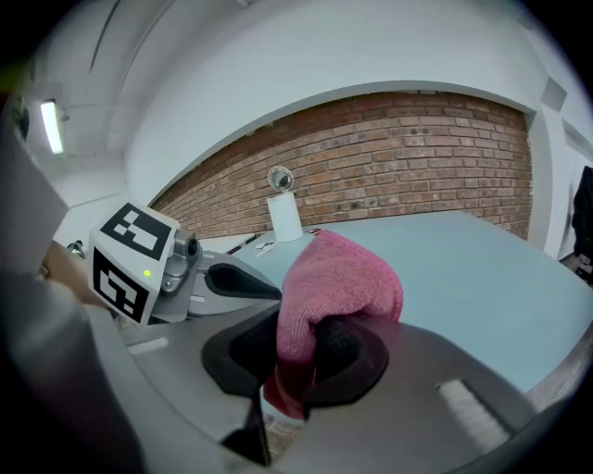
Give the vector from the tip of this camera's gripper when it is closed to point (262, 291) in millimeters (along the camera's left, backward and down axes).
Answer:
(40, -56, 20)

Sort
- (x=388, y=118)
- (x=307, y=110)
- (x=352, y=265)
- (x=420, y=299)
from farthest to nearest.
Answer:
(x=307, y=110) → (x=388, y=118) → (x=420, y=299) → (x=352, y=265)

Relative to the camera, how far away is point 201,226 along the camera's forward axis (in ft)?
4.075

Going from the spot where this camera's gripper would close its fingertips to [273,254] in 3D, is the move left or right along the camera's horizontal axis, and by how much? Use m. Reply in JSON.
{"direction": "left", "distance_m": 0.098}

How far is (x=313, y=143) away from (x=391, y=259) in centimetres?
70.1

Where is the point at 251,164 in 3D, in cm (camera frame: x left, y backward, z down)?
(32.9, -85.8, -46.2)

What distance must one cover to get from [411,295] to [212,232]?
1.452 m

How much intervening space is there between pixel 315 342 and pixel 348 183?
761mm

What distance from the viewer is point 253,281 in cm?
16.4

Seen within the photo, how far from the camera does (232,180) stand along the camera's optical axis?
3.115 ft

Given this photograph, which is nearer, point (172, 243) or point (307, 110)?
point (172, 243)

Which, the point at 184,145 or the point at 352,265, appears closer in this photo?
the point at 352,265

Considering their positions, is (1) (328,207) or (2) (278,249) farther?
(1) (328,207)

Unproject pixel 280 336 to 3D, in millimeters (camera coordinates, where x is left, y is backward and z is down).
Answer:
(12, -73, 64)

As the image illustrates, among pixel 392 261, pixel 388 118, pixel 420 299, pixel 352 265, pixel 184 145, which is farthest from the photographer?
pixel 184 145

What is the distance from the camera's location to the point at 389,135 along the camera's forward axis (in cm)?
55.7

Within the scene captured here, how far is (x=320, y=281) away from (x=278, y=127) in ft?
3.084

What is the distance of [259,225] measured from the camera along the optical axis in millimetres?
987

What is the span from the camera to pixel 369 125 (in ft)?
1.883

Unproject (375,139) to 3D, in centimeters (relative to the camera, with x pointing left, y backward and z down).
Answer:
(-38.9, -58.8, -48.2)

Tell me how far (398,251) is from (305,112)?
835 millimetres

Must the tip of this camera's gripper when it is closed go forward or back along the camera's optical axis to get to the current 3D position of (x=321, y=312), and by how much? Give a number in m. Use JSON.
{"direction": "back", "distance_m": 0.038}

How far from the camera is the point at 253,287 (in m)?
0.166

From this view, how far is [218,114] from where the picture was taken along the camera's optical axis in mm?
671

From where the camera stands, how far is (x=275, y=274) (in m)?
0.393

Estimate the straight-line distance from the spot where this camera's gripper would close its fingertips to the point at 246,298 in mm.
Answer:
60

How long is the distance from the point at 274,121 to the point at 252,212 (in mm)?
624
